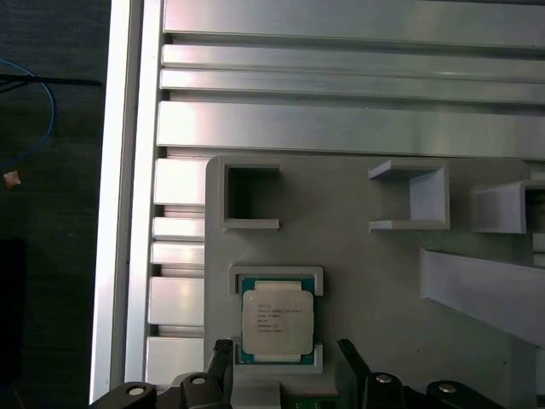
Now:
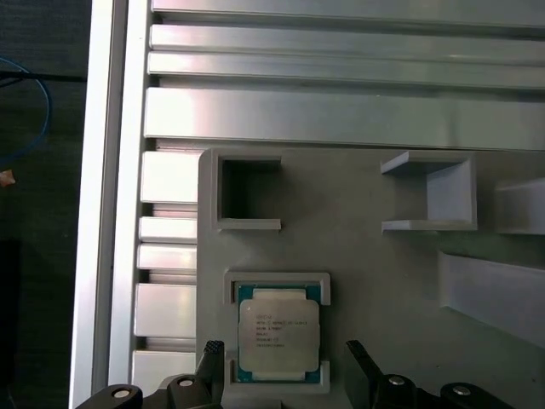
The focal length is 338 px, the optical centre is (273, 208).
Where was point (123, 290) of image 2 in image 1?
[139, 283]
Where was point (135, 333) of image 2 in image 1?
[149, 321]
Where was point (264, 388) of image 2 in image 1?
[264, 369]
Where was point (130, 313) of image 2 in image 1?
[145, 304]
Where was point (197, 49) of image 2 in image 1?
[205, 67]
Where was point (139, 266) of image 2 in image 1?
[152, 261]
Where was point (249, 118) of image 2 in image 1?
[251, 128]
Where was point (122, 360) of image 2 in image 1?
[137, 346]
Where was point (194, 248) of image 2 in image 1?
[202, 245]
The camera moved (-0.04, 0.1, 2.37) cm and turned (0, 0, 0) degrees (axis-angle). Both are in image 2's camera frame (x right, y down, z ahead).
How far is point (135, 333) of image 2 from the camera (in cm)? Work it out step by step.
In image 1: (149, 321)
Lens distortion: small
Without the rotation = (149, 321) rotated by (0, 0, 0) degrees = (149, 321)
Parallax in x = 149 - 135 = 14 px
Pixels from centre = 149 - 273 = -124 px
Depth = (focal length · move right - pixels from centre · move ahead) / parallax = (338 · (-0.04) - (-124) · 2.37) / 14 = (-13.52 - (-293.88)) / 14 = 280.36 / 14 = 20.0 cm
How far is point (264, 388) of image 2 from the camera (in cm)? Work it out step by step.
In image 1: (264, 369)
Lens distortion: small
Without the rotation = (264, 369) rotated by (0, 0, 0) degrees = (264, 369)
Parallax in y = 369 - 388 = -19 px
Pixels from centre = 369 - 208 = 161 px
Depth = (focal length · move down - pixels from centre · move ahead) / parallax = (338 · 0.1 - 161 · 2.37) / (-19) = (33.8 - 381.57) / (-19) = -347.77 / (-19) = 18.3 cm
